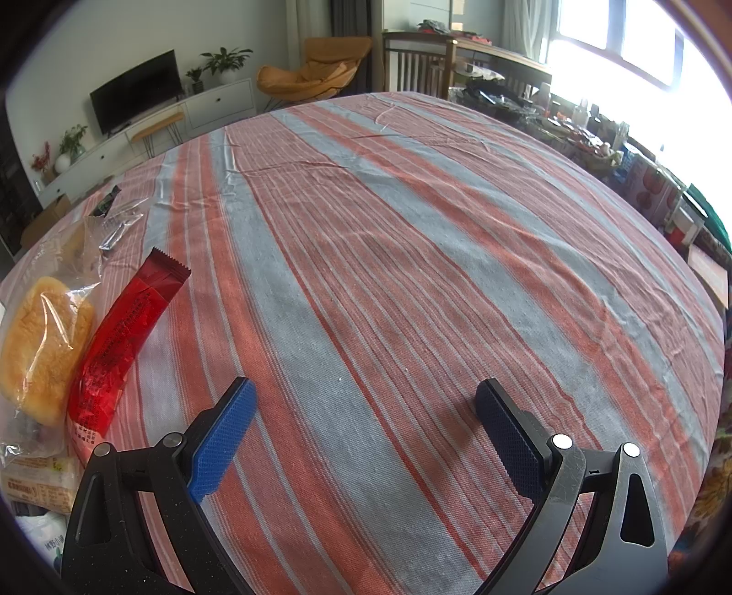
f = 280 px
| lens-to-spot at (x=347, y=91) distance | 1851 mm |
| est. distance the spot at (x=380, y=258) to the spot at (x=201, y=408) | 124 mm |
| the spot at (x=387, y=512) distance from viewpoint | 84 mm |
